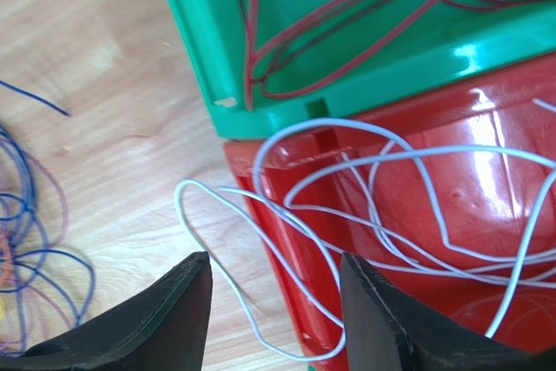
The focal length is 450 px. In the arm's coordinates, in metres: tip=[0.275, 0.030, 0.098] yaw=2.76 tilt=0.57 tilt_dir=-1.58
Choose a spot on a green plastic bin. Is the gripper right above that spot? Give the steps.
Green plastic bin: pixel (460, 43)
Going straight down, the gripper lands at: (307, 199)
Gap right in the image ~ 0.052 m
Gap up in the image ~ 0.067 m
Image right, in the arm's axes = (cos(yaw), sin(yaw)) = (cos(2.76), sin(2.76)) = (-0.928, 0.372)
Image up, in the arm's axes = (-sin(yaw), cos(yaw)) = (-0.372, -0.928)
Move = gap right * image right + gap up * image up = 0.052 * (-0.928, 0.372) + 0.067 * (-0.372, -0.928) = (-0.073, -0.043) m
Goal = tip + move = (0.275, 0.030) + (-0.073, -0.043) = (0.202, -0.013) m
Distance to move = sqrt((-0.073)**2 + (-0.043)**2) = 0.085 m
Lined up (within 0.02 m)? 0.085 >= 0.02, so no
